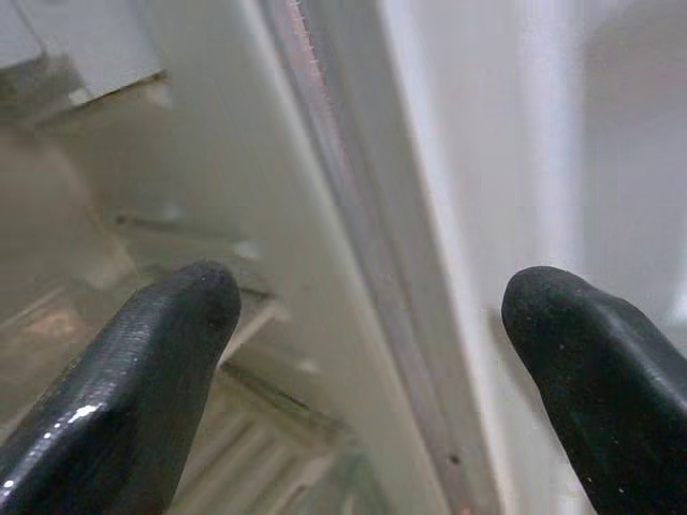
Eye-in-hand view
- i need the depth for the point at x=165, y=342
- 6.6 cm.
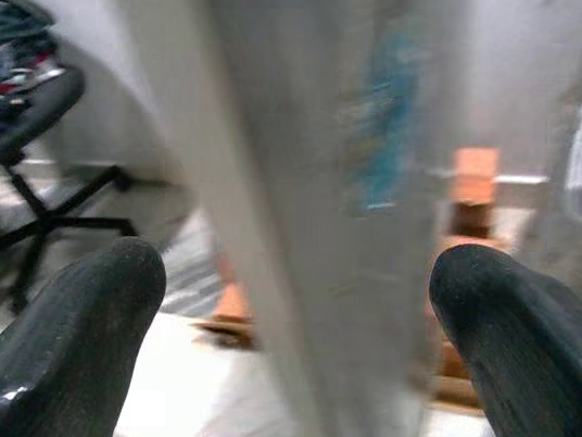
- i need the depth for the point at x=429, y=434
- 77.2 cm.
